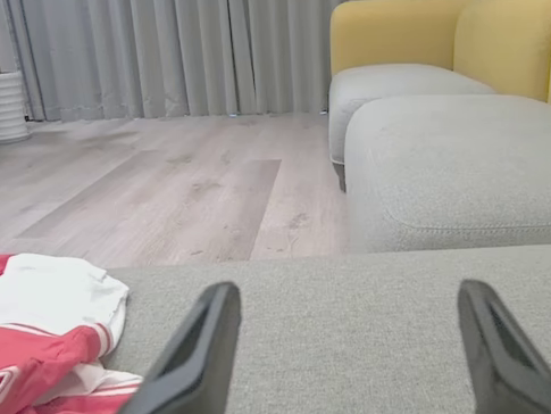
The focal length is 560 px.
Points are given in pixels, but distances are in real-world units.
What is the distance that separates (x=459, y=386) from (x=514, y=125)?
2.865 ft

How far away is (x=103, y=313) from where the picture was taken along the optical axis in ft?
1.298

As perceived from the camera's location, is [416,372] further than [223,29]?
No

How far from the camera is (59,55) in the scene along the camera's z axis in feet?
12.367

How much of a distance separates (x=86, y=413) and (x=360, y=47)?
2.775 meters

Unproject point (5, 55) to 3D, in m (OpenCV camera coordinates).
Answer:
(-1.686, -0.947, 3.793)

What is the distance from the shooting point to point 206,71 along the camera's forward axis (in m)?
3.723

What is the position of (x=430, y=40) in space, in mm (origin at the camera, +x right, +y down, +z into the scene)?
(765, -821, 2737)

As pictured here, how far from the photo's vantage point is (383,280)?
42.3 centimetres

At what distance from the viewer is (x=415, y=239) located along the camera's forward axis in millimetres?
670

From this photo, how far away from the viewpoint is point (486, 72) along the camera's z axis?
2.141 metres

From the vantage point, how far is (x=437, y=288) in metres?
0.393

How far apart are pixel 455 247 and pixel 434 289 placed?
0.929ft

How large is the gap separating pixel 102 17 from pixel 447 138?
126.37 inches

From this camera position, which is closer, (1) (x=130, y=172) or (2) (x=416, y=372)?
(2) (x=416, y=372)

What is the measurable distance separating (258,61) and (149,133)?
2.955 feet

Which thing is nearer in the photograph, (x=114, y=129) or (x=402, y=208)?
(x=402, y=208)

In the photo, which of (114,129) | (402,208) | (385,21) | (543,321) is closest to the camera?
(543,321)

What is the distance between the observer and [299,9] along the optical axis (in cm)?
358.1

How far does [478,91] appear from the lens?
182.5 cm

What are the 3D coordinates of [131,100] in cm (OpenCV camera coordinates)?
(-91.8, -68.1, 381.3)

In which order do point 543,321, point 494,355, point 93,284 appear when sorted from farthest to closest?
point 93,284
point 543,321
point 494,355

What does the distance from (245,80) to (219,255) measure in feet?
7.946
